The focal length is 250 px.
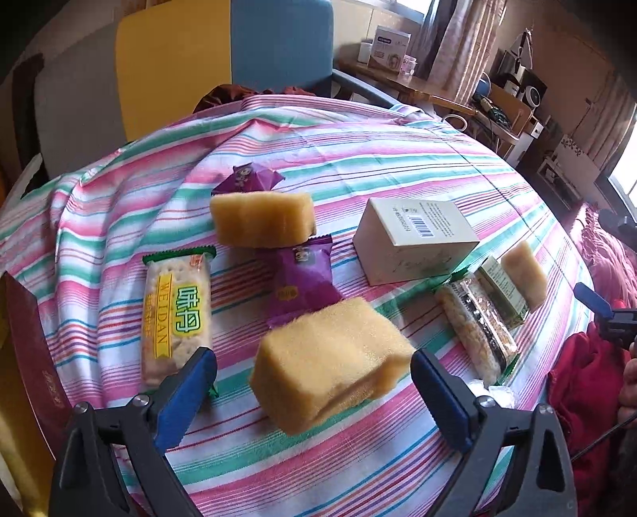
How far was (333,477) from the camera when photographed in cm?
11.3

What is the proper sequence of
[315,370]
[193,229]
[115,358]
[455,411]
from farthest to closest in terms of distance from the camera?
[193,229] → [115,358] → [315,370] → [455,411]

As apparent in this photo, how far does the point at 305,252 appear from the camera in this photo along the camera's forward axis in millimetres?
166

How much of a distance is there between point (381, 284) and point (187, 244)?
167mm

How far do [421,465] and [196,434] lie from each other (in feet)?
0.49

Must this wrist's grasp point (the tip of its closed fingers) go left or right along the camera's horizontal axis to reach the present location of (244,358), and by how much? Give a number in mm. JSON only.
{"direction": "left", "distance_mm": 44}

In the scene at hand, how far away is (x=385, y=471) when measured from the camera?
0.384 ft

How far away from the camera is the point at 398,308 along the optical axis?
18.8 cm

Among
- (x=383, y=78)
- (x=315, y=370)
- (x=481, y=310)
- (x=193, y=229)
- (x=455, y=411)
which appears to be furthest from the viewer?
(x=383, y=78)

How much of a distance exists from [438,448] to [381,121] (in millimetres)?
555

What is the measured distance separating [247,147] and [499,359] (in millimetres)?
348

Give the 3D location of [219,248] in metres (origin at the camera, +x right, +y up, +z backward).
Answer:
(-0.077, 0.024, -0.192)

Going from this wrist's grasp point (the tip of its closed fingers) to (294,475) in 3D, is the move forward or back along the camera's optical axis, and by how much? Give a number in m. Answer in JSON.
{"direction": "back", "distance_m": 0.019}

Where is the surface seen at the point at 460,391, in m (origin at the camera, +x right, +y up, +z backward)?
(0.054, -0.042, -0.071)

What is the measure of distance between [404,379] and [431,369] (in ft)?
0.25

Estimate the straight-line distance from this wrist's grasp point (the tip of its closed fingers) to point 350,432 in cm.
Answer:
6.8

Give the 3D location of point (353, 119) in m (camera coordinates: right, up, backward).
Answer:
(0.077, 0.301, -0.392)

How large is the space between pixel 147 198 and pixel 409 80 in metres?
1.14

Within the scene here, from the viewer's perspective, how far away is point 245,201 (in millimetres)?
146

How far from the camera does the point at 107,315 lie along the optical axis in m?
0.13

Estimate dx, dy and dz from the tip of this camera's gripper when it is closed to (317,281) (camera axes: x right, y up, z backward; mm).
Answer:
(3, 32, -24)

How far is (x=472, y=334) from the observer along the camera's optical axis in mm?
161

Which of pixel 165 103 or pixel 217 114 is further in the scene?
pixel 165 103

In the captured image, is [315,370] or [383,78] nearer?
[315,370]

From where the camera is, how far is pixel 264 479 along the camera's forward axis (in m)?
0.11

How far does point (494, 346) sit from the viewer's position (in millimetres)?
153

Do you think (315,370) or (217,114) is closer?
(315,370)
